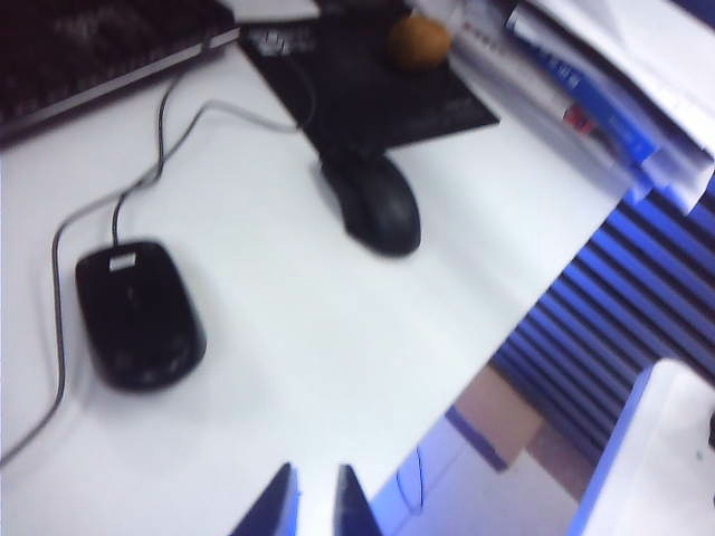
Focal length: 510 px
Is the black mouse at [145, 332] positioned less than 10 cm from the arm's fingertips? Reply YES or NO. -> NO
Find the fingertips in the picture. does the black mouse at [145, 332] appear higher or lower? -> higher
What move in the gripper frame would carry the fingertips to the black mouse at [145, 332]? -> left: 10.7 cm; down: 7.7 cm; forward: 14.9 cm
